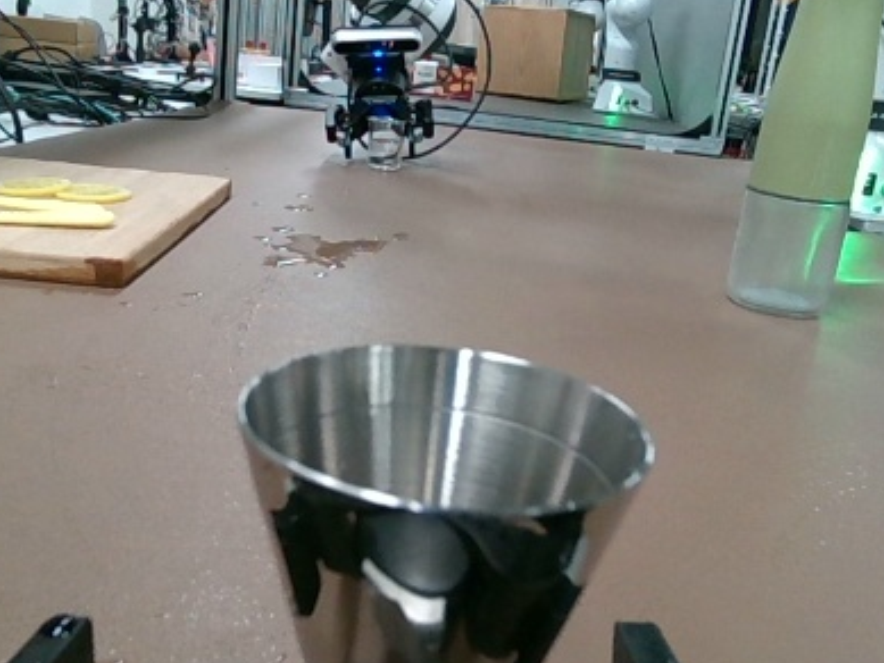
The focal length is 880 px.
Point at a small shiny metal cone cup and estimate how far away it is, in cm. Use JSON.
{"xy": [442, 487], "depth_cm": 11.9}
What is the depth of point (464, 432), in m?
0.120
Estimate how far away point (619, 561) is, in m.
0.291
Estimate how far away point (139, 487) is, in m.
0.305
